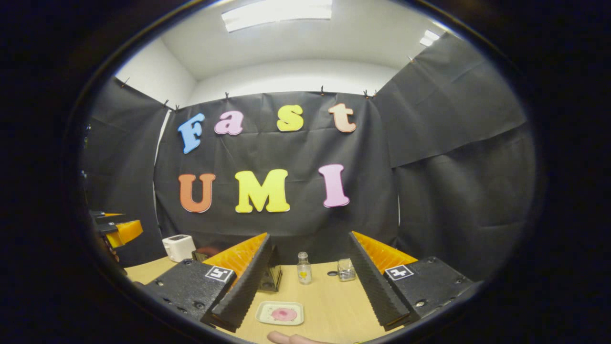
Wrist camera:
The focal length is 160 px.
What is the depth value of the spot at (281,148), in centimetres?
It's roughly 100.7 cm from the lens.
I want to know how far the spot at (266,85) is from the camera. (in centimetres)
The spot at (266,85) sits about 131.0 cm away.
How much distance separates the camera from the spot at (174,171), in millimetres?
The camera is 848 mm from the spot at (174,171).
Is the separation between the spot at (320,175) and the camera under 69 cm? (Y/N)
N.
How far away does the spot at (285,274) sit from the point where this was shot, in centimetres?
Close to 64.1 cm.
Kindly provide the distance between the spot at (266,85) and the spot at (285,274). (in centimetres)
Around 181.5 cm.
